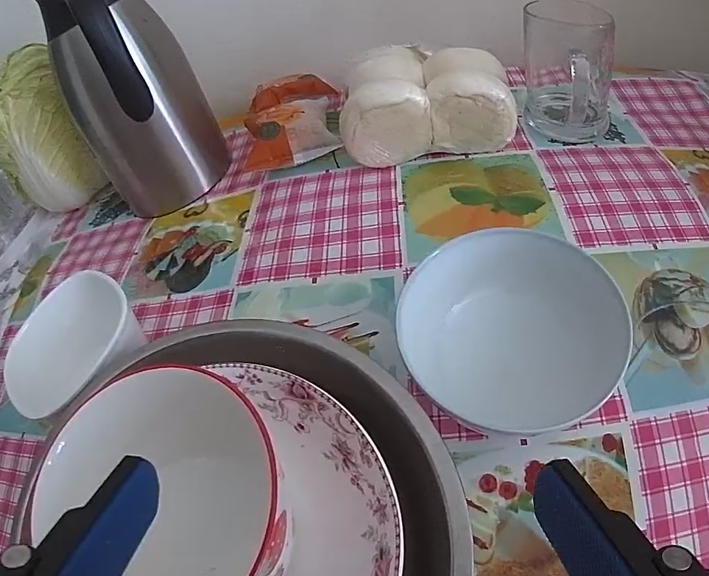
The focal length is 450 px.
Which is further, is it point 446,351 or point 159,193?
point 159,193

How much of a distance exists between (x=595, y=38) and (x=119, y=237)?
477 millimetres

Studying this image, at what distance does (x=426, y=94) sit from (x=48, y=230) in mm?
484

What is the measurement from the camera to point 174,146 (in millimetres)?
389

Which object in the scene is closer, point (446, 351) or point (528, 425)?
point (528, 425)

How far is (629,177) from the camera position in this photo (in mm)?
316

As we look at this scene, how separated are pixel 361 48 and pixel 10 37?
49.9cm

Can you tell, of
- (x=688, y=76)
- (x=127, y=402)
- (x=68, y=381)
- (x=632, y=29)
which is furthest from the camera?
(x=632, y=29)

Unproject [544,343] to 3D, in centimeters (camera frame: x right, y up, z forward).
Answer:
(10.0, -2.8, 22.1)

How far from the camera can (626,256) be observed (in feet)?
0.890

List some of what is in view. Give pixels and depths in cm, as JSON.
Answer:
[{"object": "round pale-blue bowl", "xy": [515, 332], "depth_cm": 22.9}, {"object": "wide stainless-steel basin", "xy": [430, 472], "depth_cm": 16.0}, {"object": "red-rimmed white ceramic bowl", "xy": [213, 499], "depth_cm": 19.9}]

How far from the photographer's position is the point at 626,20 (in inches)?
16.93

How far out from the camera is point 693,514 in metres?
0.162

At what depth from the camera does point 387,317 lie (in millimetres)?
286

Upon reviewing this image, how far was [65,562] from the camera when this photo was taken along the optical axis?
0.192 feet

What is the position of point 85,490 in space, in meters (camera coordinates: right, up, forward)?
(-0.122, -0.089, 0.162)

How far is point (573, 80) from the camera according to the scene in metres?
0.286

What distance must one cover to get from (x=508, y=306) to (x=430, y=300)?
4.5 cm
